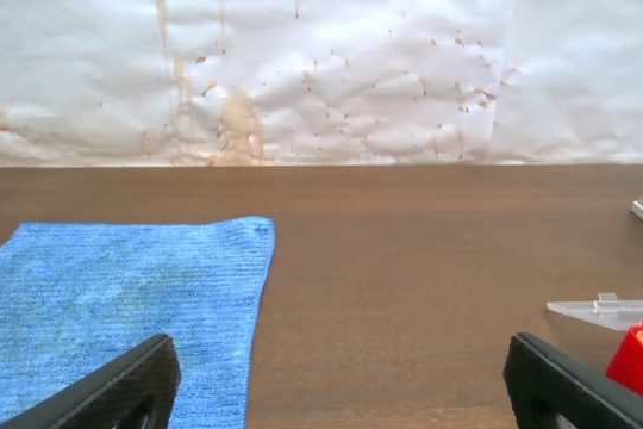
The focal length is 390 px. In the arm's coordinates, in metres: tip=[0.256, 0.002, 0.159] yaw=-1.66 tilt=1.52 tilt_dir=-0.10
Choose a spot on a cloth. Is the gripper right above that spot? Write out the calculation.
Cloth: pixel (82, 287)
Where the gripper would land: below the image
Gap right in the image ~ -0.240 m
Gap up in the image ~ 0.194 m
Image right, in the arm's axes = (cos(yaw), sin(yaw)) = (cos(-1.66), sin(-1.66)) = (-0.089, -0.996)
Image up, in the arm's axes = (-sin(yaw), cos(yaw)) = (0.996, -0.089)
Move = gap right * image right + gap up * image up = -0.240 * (-0.089, -0.996) + 0.194 * (0.996, -0.089) = (0.215, 0.222) m
New position = tip + move = (0.256, 0.002) + (0.215, 0.222) = (0.471, 0.224) m
Length of the move = sqrt(0.215**2 + 0.222**2) = 0.309 m
Lined up (within 0.02 m)? 0.309 >= 0.02, so no
